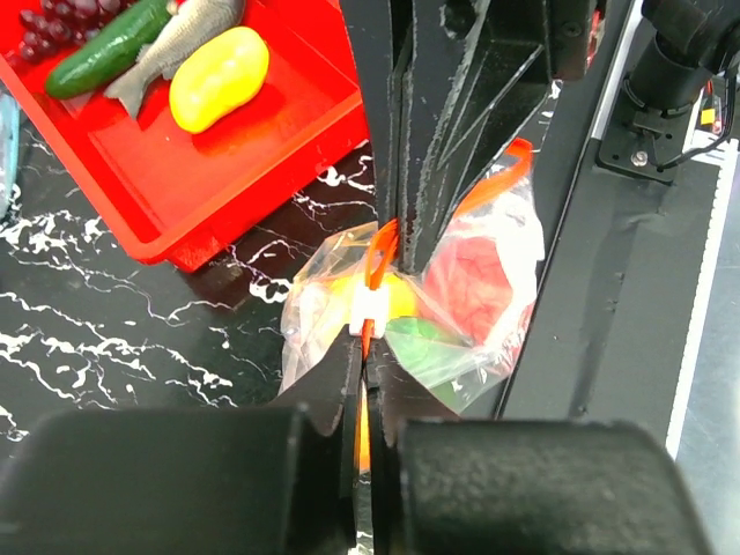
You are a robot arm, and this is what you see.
Q1. What's farther from the viewpoint: pixel [629, 330] or pixel [408, 192]?
A1. pixel [629, 330]

Q2. Which is at a greater distance from the camera, pixel [481, 38] or pixel [346, 37]?
A2. pixel [346, 37]

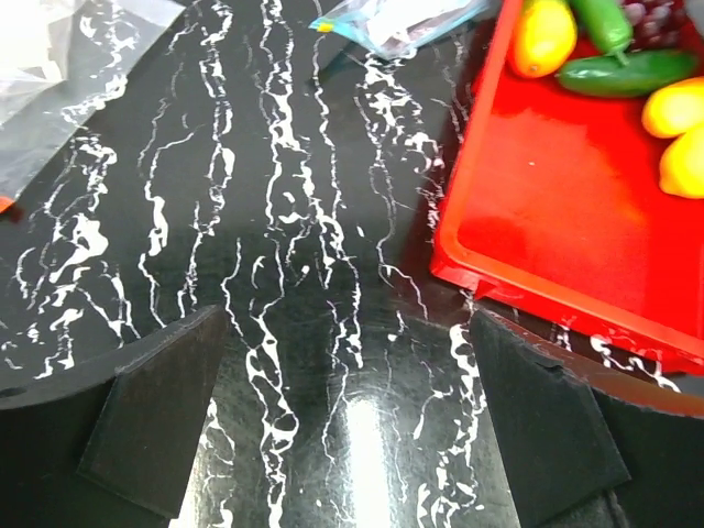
Q3. What's farther from the viewpoint: pixel [249, 498] or pixel [348, 95]?
A3. pixel [348, 95]

Q4. Which is at a greater distance from the camera, pixel [351, 34] or pixel [235, 330]?
A4. pixel [351, 34]

